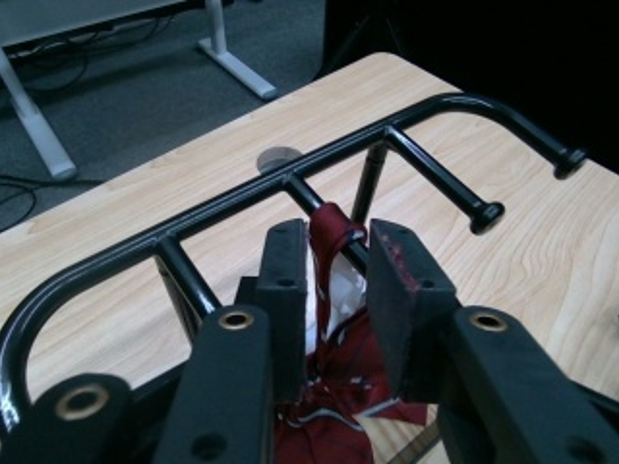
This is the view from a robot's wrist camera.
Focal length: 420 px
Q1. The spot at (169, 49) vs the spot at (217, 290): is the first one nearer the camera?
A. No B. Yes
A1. A

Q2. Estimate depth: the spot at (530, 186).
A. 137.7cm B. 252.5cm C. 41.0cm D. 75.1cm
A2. C

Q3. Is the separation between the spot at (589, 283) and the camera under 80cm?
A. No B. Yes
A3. B

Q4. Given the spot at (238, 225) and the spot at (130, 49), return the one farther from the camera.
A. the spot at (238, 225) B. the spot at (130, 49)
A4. B

